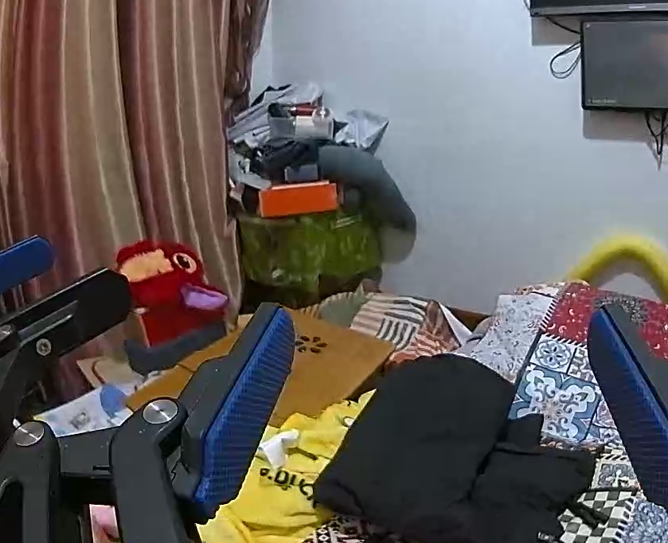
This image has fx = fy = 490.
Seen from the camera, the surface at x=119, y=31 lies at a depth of 63.3 inches.
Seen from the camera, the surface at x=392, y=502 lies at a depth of 17.5 inches.
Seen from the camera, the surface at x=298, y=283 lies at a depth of 74.3 inches.
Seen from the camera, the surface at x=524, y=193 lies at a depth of 63.7 inches.
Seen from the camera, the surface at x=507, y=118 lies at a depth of 61.3 inches.
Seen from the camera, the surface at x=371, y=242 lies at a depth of 79.8 inches.
